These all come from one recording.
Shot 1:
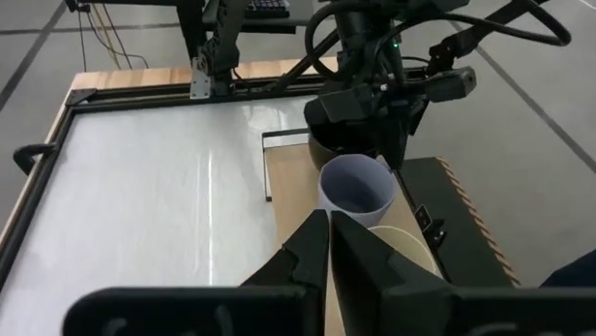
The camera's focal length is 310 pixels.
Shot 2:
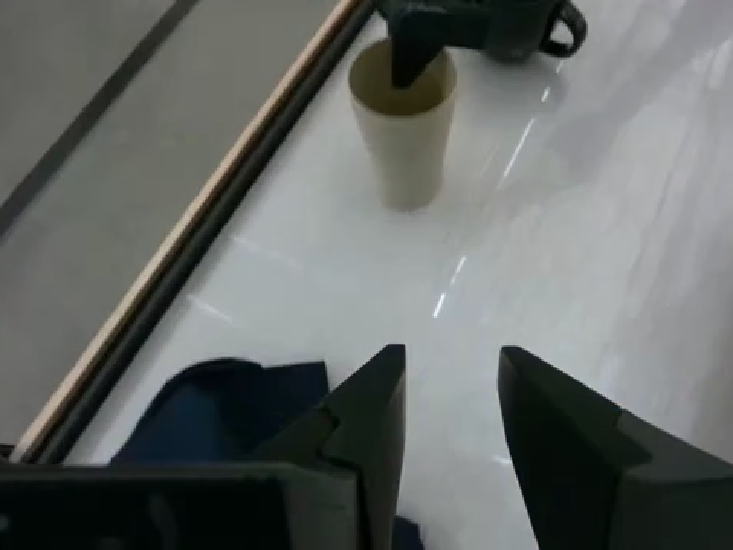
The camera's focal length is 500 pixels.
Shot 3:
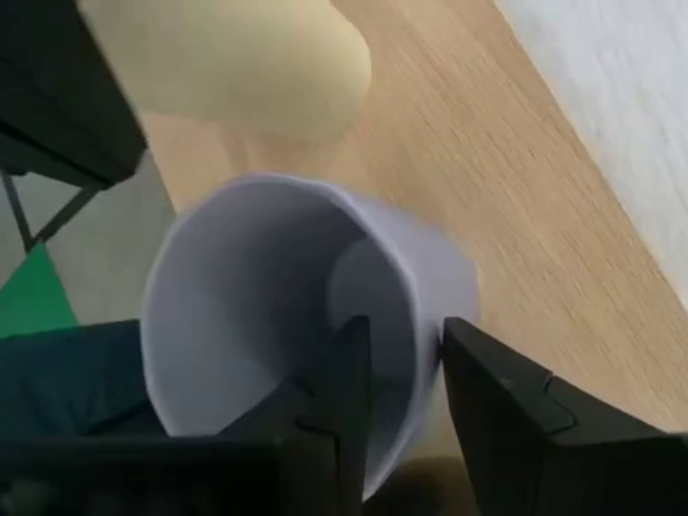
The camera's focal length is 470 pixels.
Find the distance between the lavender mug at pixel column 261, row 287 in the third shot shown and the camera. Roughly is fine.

~6 inches

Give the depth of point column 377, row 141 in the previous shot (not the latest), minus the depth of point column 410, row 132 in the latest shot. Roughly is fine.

6 inches

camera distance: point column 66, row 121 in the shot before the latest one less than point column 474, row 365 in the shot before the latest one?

no

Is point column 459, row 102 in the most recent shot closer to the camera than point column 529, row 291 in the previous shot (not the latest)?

yes

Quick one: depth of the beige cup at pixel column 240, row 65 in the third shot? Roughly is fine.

~6 inches

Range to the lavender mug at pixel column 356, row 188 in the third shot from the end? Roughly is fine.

~16 inches

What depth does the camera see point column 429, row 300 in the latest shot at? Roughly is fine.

~4 inches

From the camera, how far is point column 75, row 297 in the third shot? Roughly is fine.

~73 inches

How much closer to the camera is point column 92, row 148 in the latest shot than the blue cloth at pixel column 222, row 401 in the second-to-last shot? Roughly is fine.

12 inches

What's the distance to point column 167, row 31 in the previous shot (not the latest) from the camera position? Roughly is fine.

~73 inches

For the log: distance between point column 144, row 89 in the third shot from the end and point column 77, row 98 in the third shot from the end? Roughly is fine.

~6 inches

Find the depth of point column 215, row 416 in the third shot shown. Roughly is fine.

~5 inches

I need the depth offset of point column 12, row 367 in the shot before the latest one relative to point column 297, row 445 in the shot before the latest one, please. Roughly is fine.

~56 inches

